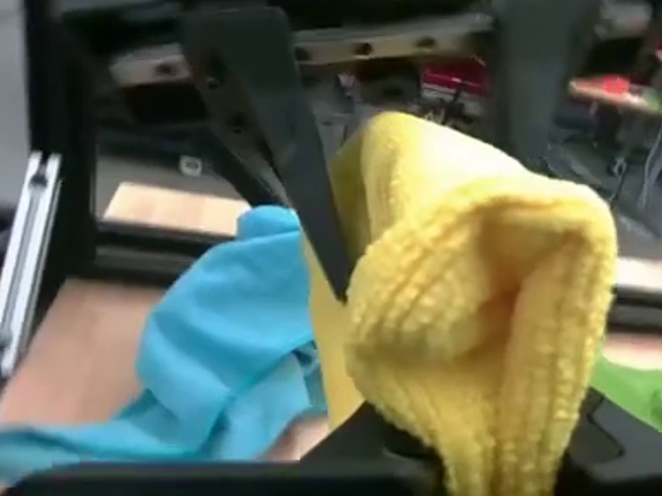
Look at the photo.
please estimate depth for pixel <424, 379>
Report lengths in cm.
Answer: 6.9 cm
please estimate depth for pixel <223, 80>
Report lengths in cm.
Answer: 16.1 cm
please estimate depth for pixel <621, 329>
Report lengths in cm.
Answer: 56.4 cm
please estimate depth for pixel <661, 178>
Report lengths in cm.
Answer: 357.1 cm
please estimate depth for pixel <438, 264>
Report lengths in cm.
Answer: 6.7 cm
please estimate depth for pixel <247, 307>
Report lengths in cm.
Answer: 39.2 cm
